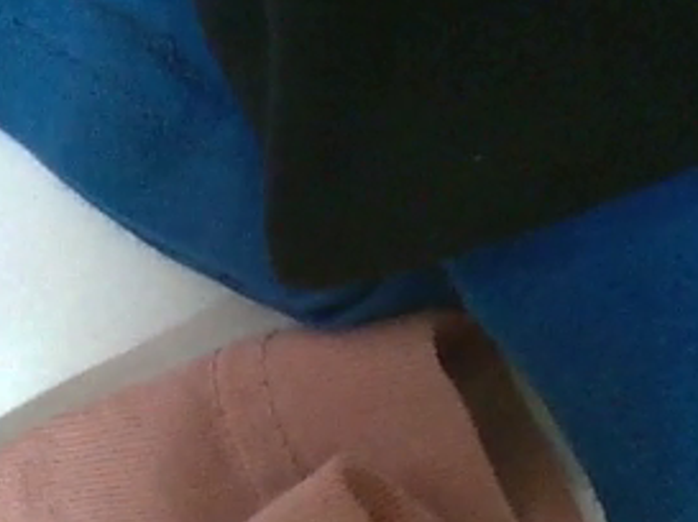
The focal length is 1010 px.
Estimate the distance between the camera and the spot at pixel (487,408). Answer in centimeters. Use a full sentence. The depth of the spot at pixel (487,408) is 10.5 centimeters.
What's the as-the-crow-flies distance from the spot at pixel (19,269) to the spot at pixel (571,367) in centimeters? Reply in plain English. Straight-line distance, the spot at pixel (19,269) to the spot at pixel (571,367): 6.9 centimeters.
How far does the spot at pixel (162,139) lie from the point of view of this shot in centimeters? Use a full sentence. The range from the camera to the spot at pixel (162,139) is 11.6 centimeters.
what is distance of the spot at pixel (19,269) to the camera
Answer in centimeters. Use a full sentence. The distance from the camera to the spot at pixel (19,269) is 12.2 centimeters.
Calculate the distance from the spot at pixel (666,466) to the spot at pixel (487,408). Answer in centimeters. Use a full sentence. The distance separating the spot at pixel (666,466) and the spot at pixel (487,408) is roughly 2.1 centimeters.
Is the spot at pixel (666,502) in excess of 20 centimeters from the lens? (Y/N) N
